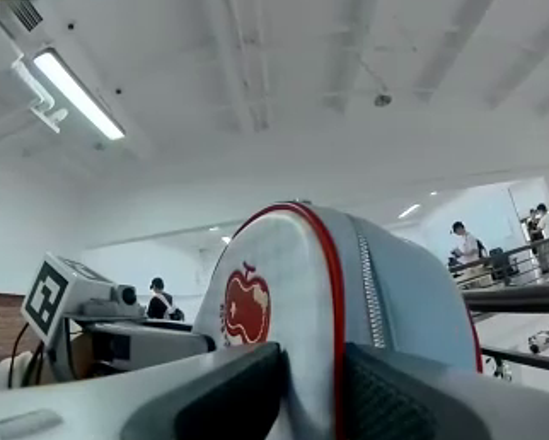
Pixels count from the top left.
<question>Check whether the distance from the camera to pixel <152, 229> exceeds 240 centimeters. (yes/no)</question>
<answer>Yes</answer>
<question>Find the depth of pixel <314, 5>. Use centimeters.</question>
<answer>214.9 centimeters</answer>
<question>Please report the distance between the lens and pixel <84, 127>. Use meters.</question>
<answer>2.788 meters</answer>
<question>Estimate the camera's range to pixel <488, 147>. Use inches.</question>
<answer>141.8 inches</answer>
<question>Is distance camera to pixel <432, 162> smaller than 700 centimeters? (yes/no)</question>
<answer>Yes</answer>
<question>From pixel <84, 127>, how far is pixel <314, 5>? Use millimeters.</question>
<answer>3006 millimeters</answer>
